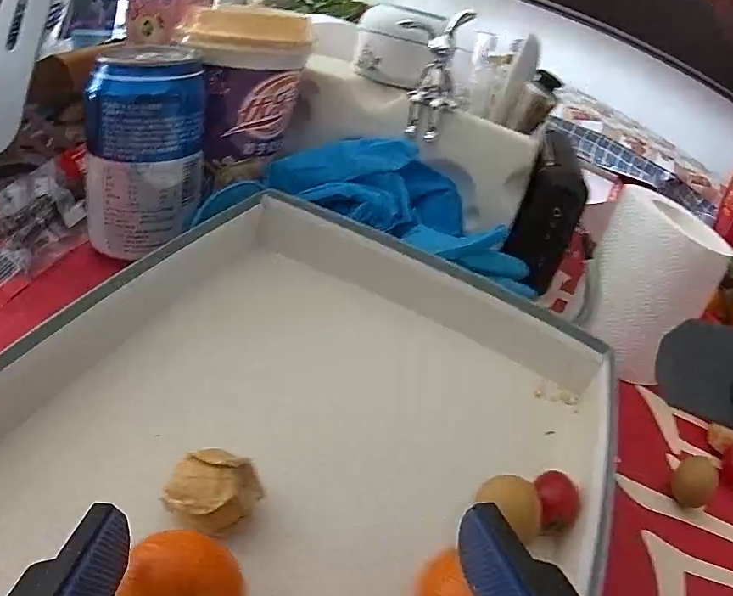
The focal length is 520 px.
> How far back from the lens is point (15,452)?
0.150 metres.
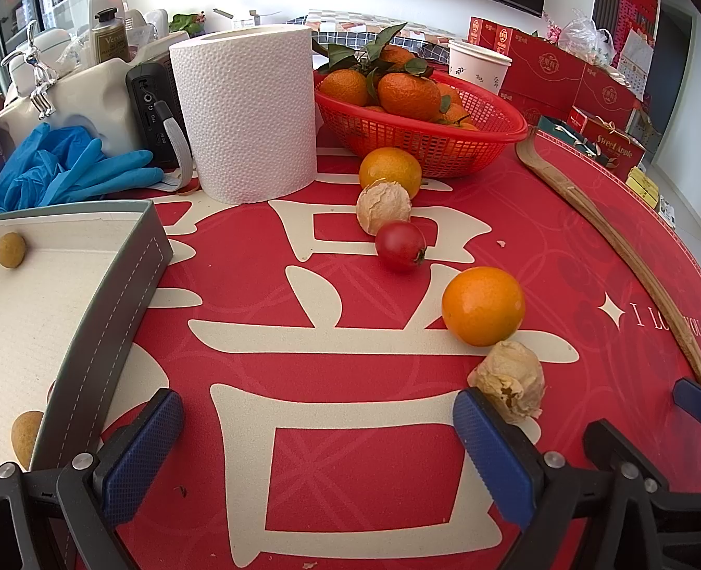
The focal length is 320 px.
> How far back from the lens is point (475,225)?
0.183 metres.
